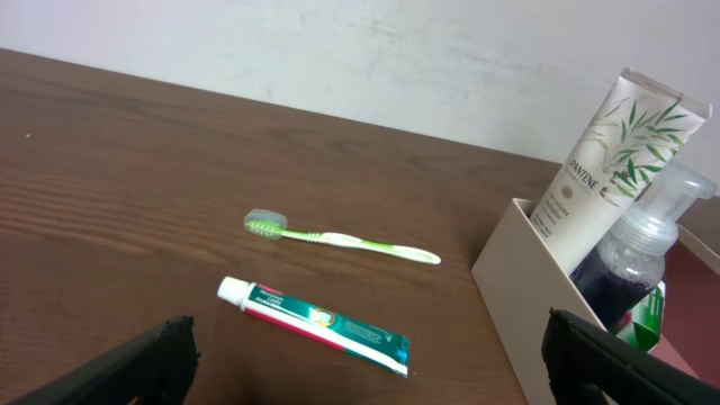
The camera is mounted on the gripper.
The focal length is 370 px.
Input: Between the tube seen at [648, 117] and the toothbrush seen at [266, 223], which would max() with key set to pixel x return, the tube seen at [648, 117] or the toothbrush seen at [266, 223]?
Output: The tube
Input: Which of the tube seen at [648, 117] or the bottle seen at [615, 276] sits with a smaller gap to the image's upper border?
Output: The tube
Input: Drawing a vertical divider line midway between the bottle seen at [615, 276] and the toothbrush seen at [266, 223], which side of it is the toothbrush seen at [266, 223] on, left or right?
Output: Left
Input: Which vertical line of a 3x3 composition grid lies farther from the bottle seen at [615, 276]: right or left?
Output: Left
Input: If this scene were split into depth-ordered layers for compositing, would the layer for the toothbrush seen at [266, 223] sit below the layer for the tube seen at [648, 117]?
Output: Yes
